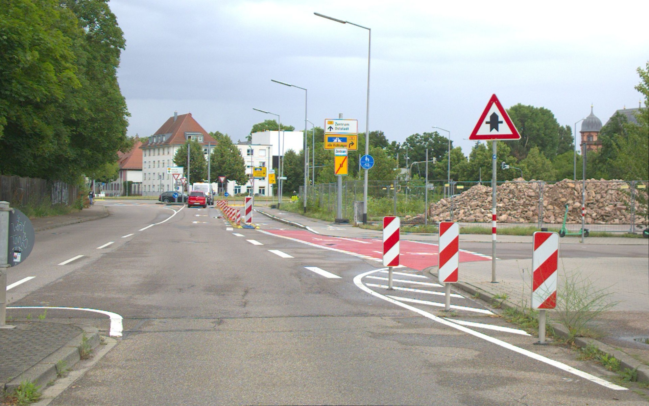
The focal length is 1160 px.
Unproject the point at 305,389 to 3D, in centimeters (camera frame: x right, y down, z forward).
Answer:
(-13, 144, 882)

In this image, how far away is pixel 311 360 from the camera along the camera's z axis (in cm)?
1041

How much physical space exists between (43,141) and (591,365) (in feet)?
113

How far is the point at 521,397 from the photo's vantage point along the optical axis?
28.2ft

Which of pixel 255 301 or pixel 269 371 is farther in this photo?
pixel 255 301

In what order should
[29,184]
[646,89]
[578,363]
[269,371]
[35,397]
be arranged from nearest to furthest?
[35,397], [269,371], [578,363], [646,89], [29,184]

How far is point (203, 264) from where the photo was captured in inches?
896

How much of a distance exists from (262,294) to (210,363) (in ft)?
22.0

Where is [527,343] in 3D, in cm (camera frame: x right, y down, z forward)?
(205, 143, 1156)

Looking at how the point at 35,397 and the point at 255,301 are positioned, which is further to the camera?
the point at 255,301

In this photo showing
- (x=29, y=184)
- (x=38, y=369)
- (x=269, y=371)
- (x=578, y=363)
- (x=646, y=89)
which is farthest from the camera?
(x=29, y=184)

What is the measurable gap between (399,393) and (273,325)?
461 cm

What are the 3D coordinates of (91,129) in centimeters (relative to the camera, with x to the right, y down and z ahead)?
(-1210, -362, 6061)

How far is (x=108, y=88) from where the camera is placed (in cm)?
6176

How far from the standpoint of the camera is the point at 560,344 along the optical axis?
11511mm

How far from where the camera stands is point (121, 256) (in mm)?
24746

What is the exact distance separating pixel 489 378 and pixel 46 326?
15.2ft

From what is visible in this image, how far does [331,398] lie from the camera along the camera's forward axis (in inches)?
333

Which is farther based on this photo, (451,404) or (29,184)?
(29,184)

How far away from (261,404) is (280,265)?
48.5 ft

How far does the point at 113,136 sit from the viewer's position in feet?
201

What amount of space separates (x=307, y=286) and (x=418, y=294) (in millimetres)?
2078

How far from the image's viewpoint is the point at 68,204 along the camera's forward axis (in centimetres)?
6240
